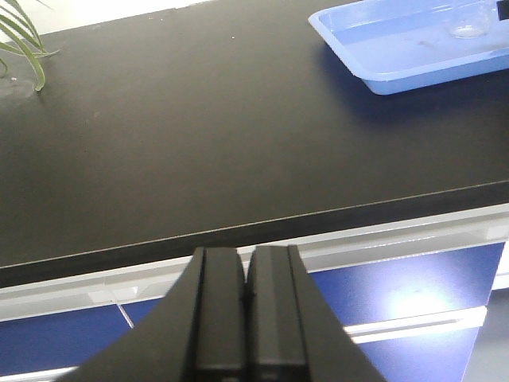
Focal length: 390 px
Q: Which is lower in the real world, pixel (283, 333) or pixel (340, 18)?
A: Pixel (340, 18)
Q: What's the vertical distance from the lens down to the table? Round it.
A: 8 in
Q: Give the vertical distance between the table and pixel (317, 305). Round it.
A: 5 in
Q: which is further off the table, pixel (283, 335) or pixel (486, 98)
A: Pixel (283, 335)
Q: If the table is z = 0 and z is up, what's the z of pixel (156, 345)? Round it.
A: 6 in
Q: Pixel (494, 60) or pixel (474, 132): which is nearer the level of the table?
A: Pixel (474, 132)
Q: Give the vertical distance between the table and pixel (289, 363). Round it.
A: 6 in
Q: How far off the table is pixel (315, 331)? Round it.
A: 6 in
